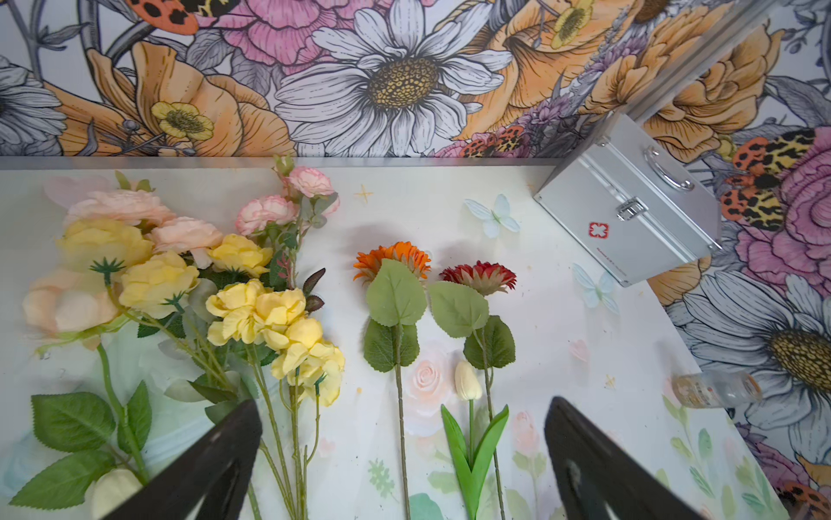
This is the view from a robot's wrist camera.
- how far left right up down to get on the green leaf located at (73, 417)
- Left 27.2 cm, down 13.3 cm
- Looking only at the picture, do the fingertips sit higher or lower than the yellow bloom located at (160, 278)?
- Lower
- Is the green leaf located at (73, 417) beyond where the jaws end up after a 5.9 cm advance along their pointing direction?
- Yes
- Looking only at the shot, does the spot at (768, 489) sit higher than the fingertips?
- No
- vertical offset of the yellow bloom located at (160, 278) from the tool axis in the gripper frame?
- Down 4.4 cm
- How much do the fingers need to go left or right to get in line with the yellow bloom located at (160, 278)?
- Left 21.1 cm
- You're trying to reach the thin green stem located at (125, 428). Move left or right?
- Left
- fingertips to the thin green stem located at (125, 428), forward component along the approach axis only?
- 9.6 cm
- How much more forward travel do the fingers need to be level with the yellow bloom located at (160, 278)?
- 15.1 cm
